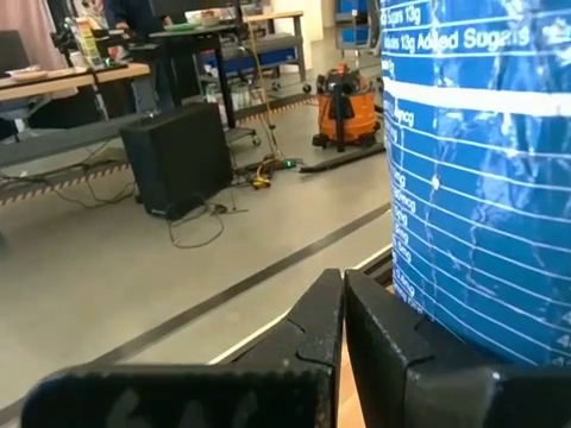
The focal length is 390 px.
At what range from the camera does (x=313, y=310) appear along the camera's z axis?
0.252ft

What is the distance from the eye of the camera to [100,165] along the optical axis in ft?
9.127

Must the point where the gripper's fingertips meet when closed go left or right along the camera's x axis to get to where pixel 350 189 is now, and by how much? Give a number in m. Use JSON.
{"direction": "right", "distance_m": 0.385}

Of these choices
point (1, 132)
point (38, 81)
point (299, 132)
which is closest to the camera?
point (38, 81)

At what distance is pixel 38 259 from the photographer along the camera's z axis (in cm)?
212.5

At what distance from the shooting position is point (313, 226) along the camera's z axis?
2.048m

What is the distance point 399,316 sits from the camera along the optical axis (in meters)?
0.073

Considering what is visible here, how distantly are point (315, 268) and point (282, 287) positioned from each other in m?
0.182

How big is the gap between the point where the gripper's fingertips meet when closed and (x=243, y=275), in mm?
1693

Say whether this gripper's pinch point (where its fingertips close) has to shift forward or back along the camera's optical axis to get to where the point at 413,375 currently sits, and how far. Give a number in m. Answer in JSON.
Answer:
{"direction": "back", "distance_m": 0.054}

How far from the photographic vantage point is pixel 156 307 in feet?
5.449

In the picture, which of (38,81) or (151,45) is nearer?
(38,81)

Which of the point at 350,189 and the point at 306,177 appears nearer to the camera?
the point at 350,189

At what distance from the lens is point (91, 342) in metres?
1.523

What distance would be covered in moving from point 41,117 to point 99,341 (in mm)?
1616

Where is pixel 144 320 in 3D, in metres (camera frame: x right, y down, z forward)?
(-0.570, 0.434, 1.596)

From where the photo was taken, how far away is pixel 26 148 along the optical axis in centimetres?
227.5

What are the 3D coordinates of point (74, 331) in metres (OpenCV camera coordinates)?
(-0.852, 0.475, 1.598)

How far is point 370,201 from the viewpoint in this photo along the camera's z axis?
2.191 metres

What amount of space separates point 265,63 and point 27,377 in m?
3.355

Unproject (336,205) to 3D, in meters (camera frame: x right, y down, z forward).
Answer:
(0.296, -0.051, 2.220)

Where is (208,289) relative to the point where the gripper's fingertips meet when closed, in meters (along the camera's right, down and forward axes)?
(-0.351, 0.312, 1.609)

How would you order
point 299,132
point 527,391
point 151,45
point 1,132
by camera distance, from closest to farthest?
point 527,391 → point 1,132 → point 151,45 → point 299,132

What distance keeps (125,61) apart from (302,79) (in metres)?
2.132

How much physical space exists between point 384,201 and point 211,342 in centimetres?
123.9

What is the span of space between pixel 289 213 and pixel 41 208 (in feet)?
5.721

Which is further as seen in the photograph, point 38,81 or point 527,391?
point 38,81
